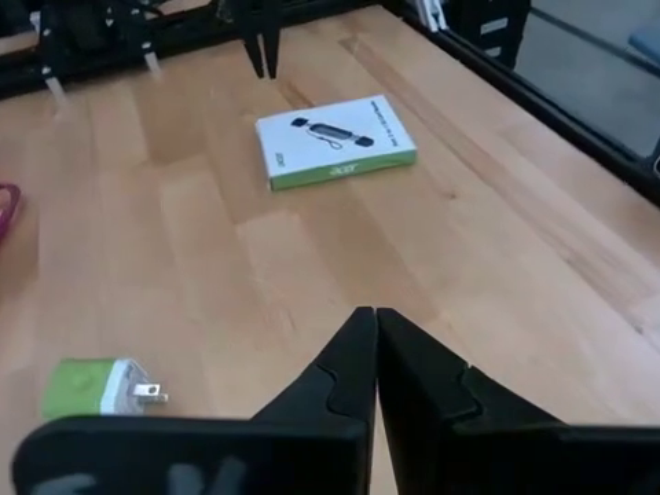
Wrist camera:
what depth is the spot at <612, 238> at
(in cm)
Approximately 30.2 cm.
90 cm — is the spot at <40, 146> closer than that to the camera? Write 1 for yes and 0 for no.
1
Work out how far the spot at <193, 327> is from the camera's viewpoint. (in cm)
Approximately 27.3 cm.
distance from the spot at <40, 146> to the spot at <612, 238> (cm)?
Approximately 48.6 cm.
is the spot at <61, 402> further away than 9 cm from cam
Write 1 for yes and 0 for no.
1
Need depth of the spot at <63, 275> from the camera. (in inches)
Approximately 12.1 in.
